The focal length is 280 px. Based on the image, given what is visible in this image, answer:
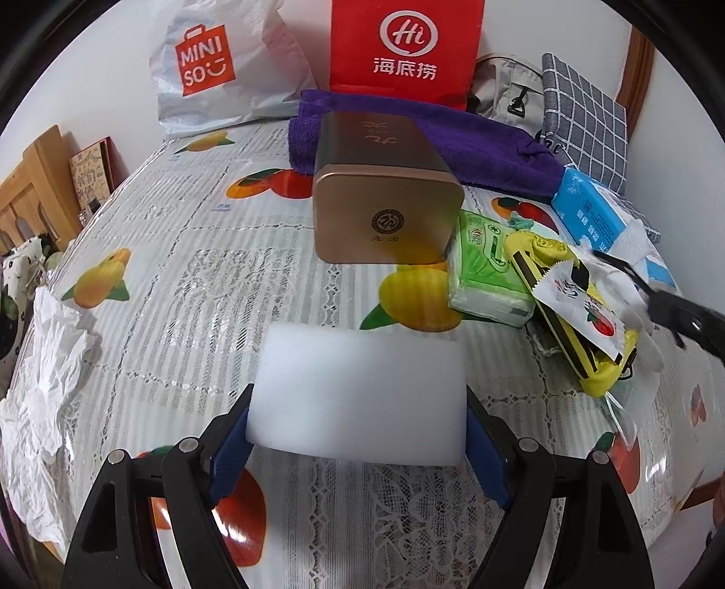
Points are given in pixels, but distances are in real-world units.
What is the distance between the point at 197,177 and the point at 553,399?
0.352 metres

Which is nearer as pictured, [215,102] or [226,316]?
[226,316]

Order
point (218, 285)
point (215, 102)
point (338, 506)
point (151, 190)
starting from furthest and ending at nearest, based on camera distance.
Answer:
point (215, 102) → point (151, 190) → point (218, 285) → point (338, 506)

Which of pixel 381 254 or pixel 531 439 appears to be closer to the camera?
pixel 531 439

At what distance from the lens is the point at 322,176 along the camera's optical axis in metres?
0.120

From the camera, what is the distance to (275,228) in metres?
0.184

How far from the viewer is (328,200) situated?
131 millimetres

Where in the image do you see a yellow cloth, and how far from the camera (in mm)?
[544,254], 133 mm

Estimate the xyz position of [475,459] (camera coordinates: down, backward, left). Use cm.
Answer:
(5.0, -8.1, -4.1)

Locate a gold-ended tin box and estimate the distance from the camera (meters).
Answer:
[385, 190], 0.129 meters

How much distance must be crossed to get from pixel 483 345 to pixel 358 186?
107mm

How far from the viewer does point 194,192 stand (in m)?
0.211

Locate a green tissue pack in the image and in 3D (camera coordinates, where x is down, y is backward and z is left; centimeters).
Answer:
(485, 267), at (-2.6, -14.2, -7.1)

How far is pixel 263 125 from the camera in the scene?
0.307m

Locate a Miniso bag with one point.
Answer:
(213, 64)

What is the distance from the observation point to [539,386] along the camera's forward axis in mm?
130

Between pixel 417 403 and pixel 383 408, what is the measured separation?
12 mm

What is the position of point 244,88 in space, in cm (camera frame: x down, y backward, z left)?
(-29.7, -25.2, 14.9)

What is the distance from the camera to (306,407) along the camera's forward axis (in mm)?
89

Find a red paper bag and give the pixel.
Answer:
(403, 50)

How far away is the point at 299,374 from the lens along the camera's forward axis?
0.095m

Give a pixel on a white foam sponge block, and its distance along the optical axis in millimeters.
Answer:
(363,390), 93 millimeters

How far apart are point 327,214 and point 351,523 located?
0.146 m
